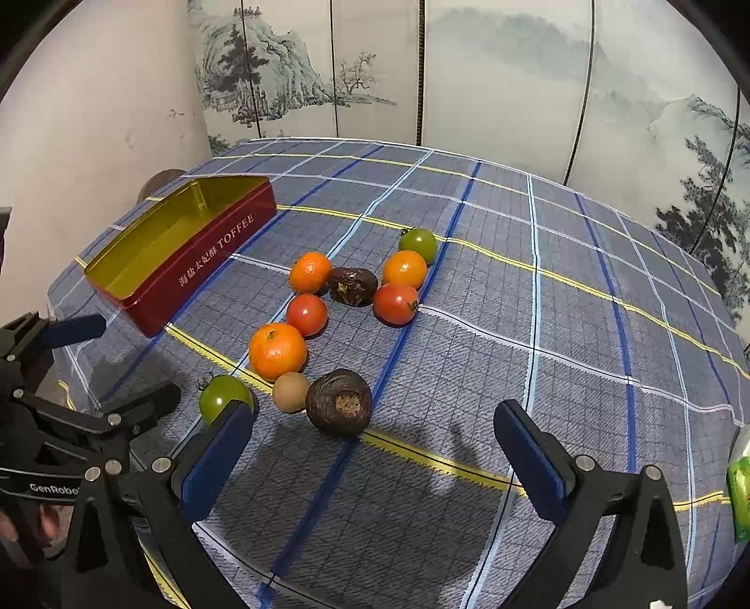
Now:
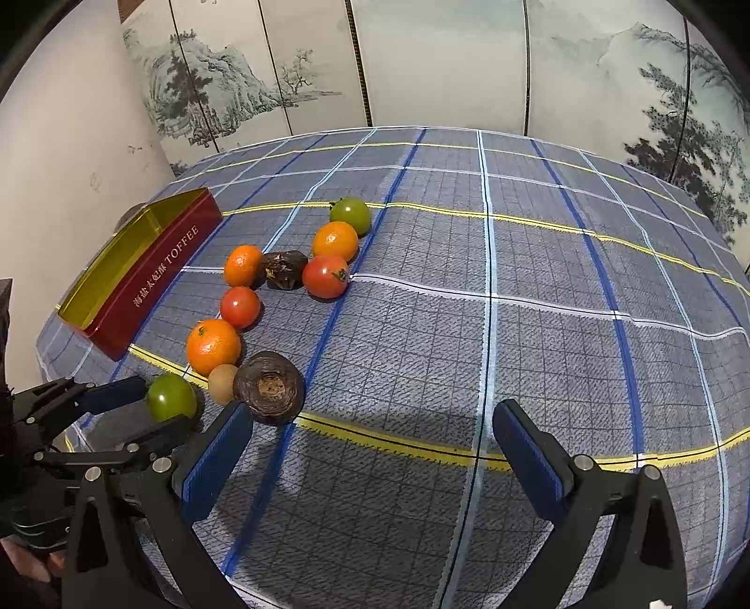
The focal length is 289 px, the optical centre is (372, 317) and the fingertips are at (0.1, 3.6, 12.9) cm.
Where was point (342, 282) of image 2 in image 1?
[412, 312]
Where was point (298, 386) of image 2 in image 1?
[369, 406]
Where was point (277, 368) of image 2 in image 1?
[356, 388]
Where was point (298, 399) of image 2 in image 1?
[367, 417]
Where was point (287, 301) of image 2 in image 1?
[351, 317]
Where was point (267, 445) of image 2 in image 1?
[329, 456]
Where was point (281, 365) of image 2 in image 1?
[359, 385]
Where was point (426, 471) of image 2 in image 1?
[470, 491]
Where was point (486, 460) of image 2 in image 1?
[517, 486]
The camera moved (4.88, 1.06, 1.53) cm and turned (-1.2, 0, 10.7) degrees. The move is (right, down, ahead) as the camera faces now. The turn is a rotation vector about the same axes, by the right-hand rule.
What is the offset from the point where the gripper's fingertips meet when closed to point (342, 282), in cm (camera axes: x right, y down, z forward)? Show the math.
Match in image 1: (412, 312)
Lens distortion: small
Without the rotation = (412, 312) rotated by (1.2, 0, -10.7) degrees = (410, 299)
Shift in x = 410 - 342 = 68 px
Pixels from centre = 410 - 372 = 38 px
Depth = (focal length · move right - pixels from centre · move ahead) / shift = (289 · 4.88 - 38 · 1.53) / 68 = (1410.32 - 58.14) / 68 = 1352.18 / 68 = 19.9 cm
Right of the camera = (x - centre x) · depth / focal length = (342 - 372) · 19.9 / 289 = -2.1 cm
Down from the camera = (y - centre y) · depth / focal length = (282 - 317) · 19.9 / 289 = -2.4 cm
Offset = (right, down, depth) - fingertips = (-2.1, -2.4, 19.9) - (0.1, 3.6, 12.9) = (-2.2, -6.0, 7.0) cm
Is that point where the fingertips would close? no
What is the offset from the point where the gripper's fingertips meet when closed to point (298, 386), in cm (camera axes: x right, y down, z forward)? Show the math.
Match in image 1: (369, 406)
Lens distortion: small
Without the rotation = (369, 406) rotated by (1.2, 0, -10.7) degrees = (385, 398)
Shift in x = 385 - 298 = 87 px
Pixels from centre = 385 - 372 = 13 px
Depth = (focal length · move right - pixels from centre · move ahead) / shift = (289 · 4.88 - 13 · 1.53) / 87 = (1410.32 - 19.89) / 87 = 1390.43 / 87 = 16.0 cm
Right of the camera ≈ -4.3 cm
Down from the camera ≈ 4.0 cm
Offset = (right, down, depth) - fingertips = (-4.3, 4.0, 16.0) - (0.1, 3.6, 12.9) = (-4.4, 0.4, 3.1) cm
Is that point where the fingertips would close? no
